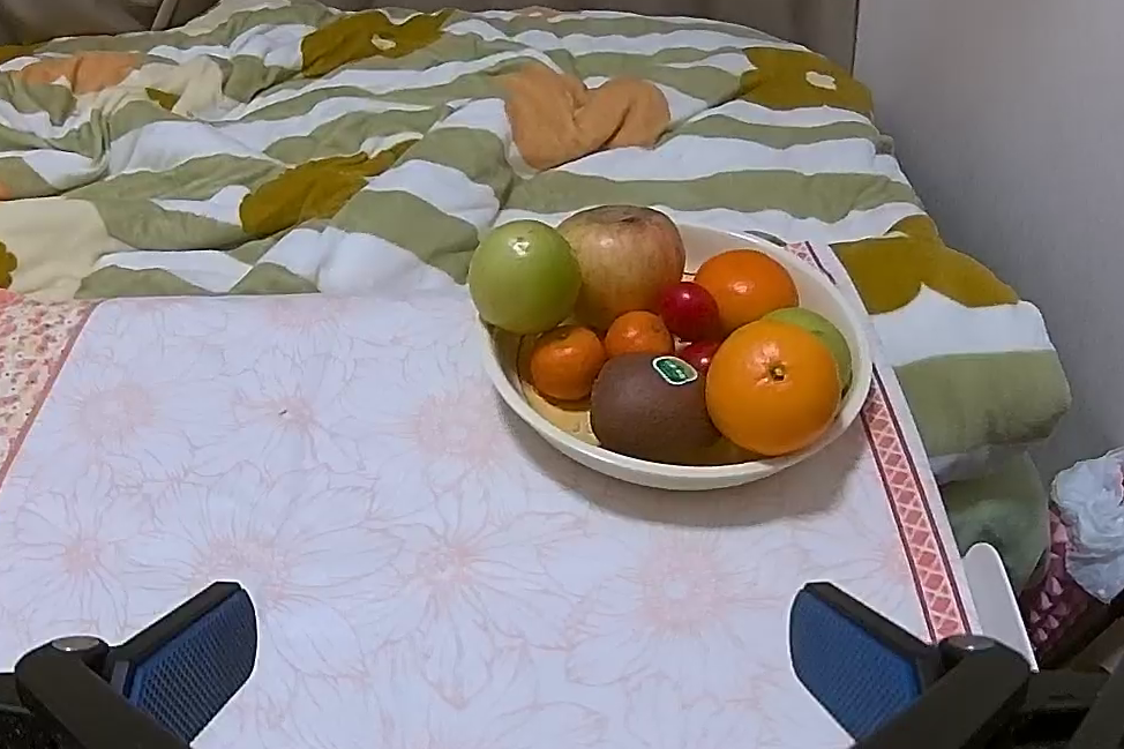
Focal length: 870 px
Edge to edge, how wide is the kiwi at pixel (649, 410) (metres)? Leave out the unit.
0.052
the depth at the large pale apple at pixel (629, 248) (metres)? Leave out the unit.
0.425
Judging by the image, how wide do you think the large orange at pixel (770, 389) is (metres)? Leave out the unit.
0.058
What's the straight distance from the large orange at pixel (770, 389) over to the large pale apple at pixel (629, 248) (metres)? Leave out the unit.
0.117
